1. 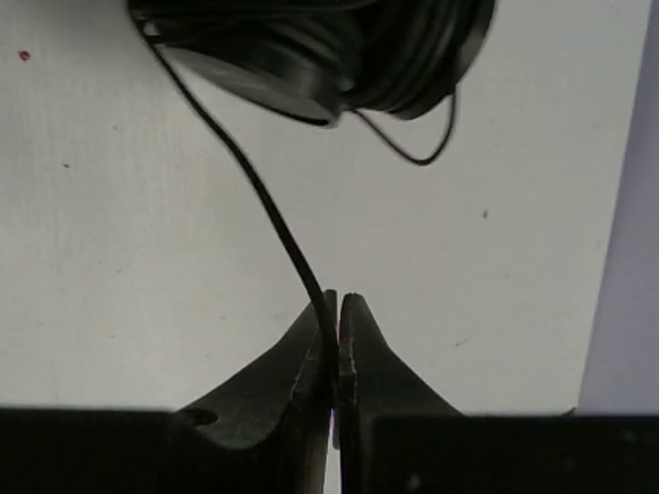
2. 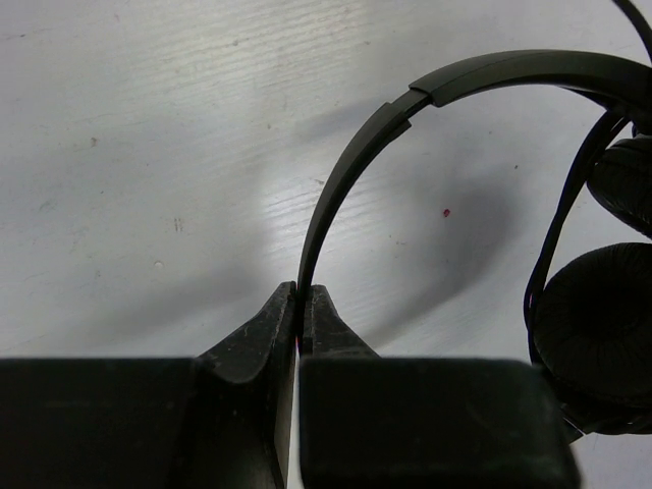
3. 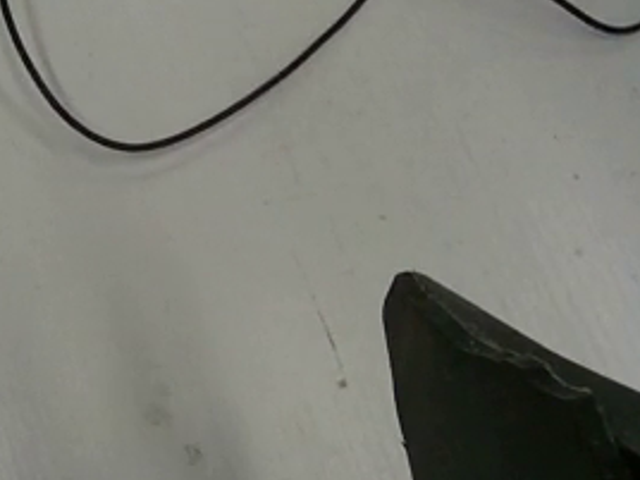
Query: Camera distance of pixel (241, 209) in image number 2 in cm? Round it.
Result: 18
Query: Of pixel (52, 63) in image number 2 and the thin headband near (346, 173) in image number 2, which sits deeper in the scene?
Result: pixel (52, 63) in image number 2
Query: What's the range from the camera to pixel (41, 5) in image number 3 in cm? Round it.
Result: 29
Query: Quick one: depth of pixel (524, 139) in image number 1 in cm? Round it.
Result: 47
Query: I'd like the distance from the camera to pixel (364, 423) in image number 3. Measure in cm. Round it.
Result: 28
